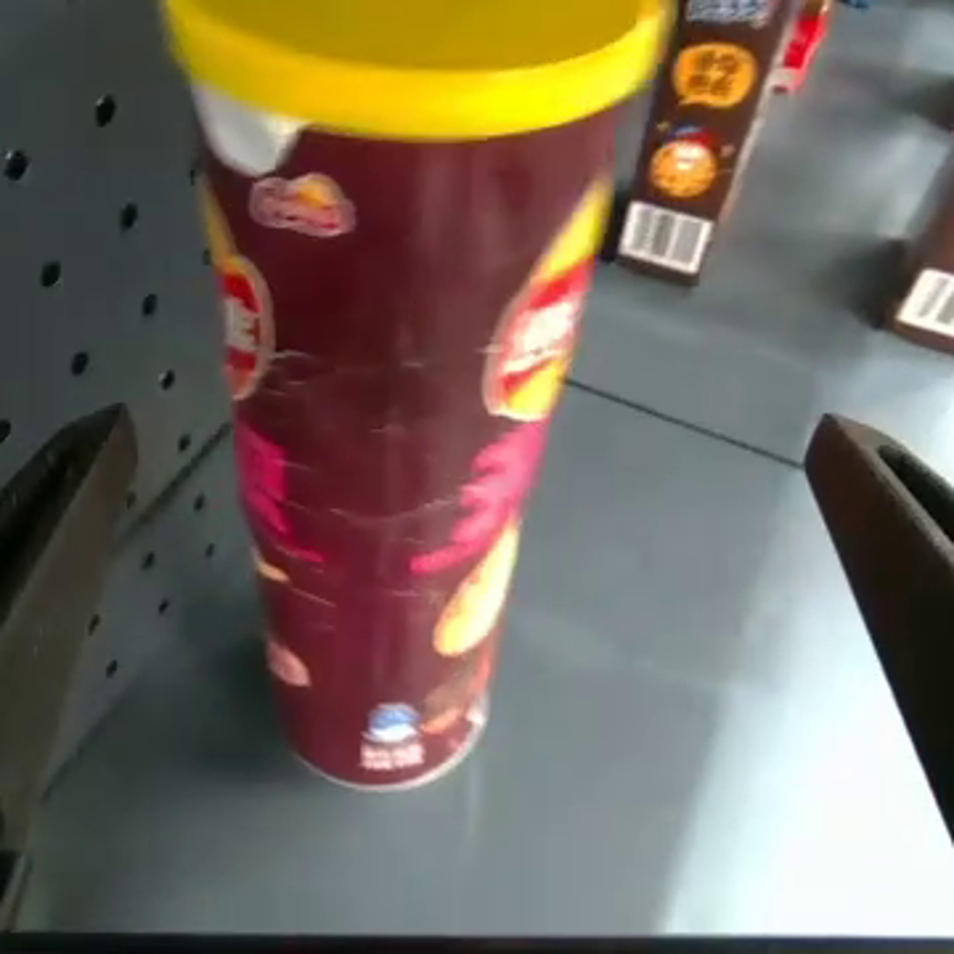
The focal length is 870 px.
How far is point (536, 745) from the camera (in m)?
0.25
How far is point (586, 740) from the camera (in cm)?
24.8
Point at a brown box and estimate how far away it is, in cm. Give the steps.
Location: (730, 64)
Edge pixels: (649, 114), (750, 145)
Size in the image = sqrt((750 - 649)^2 + (145 - 114)^2) = 106 px
Physical size ≈ 4.5 cm
Distance from the camera = focal length * physical size / size in the image = 870 * 4.5 / 106 = 36.9 cm
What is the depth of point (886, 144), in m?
0.50
